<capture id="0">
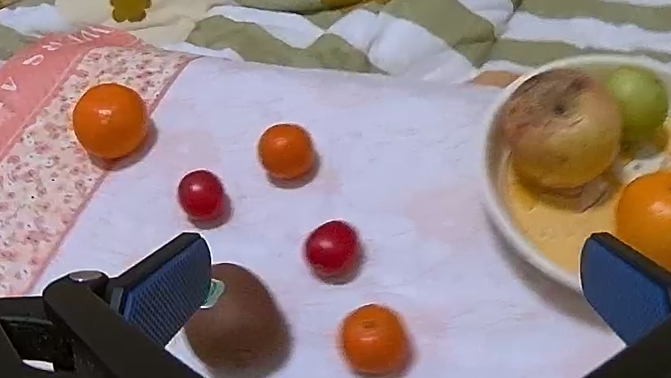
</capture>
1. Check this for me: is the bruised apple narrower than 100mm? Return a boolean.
True
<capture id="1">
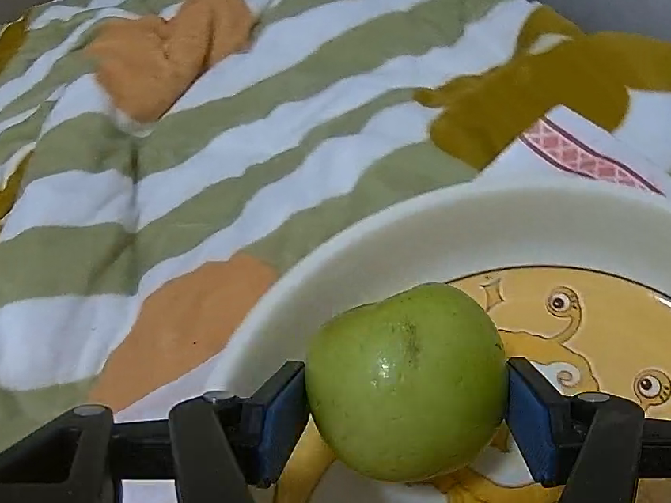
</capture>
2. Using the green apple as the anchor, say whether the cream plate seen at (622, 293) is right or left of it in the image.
Right
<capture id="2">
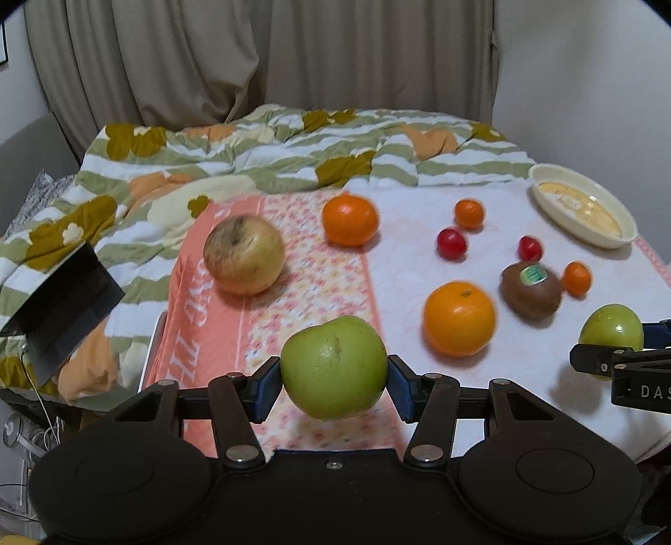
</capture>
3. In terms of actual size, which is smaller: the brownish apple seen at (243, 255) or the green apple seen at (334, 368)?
The green apple
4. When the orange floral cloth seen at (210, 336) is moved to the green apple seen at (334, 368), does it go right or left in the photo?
Right
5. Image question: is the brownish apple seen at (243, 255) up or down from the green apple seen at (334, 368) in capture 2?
Up
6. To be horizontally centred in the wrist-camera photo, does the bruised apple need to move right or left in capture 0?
Left
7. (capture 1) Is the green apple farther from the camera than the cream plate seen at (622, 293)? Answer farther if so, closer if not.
Closer
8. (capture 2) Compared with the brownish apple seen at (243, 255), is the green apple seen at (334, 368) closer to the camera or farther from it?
Closer
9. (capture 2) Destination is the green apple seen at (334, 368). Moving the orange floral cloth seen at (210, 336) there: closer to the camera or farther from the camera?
Closer
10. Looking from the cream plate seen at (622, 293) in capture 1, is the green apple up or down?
Down
